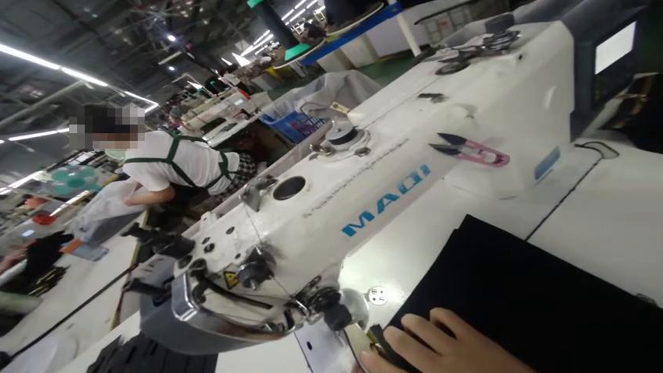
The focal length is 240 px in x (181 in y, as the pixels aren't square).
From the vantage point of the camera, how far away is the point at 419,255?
1.137ft

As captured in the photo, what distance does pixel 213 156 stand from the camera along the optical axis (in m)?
1.386

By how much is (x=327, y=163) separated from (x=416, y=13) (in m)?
3.315

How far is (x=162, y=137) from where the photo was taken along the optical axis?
123.4 centimetres

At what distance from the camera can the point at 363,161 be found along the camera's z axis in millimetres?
178

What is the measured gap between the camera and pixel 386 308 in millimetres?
309

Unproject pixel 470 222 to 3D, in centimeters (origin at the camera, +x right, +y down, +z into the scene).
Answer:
(16.2, 5.2, 29.4)

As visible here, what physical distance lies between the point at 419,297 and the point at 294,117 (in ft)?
4.202

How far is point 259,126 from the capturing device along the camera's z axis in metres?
1.863

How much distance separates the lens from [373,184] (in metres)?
0.182

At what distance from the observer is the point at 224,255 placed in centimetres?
17.7

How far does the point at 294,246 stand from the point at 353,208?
54mm

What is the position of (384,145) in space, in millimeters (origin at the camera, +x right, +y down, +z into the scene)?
(40, -42, 180)

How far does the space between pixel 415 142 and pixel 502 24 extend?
0.485 ft

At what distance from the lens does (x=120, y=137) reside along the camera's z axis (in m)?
1.244

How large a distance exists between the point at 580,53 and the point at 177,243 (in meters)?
0.415

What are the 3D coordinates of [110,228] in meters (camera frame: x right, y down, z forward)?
(-1.111, 0.272, 1.291)
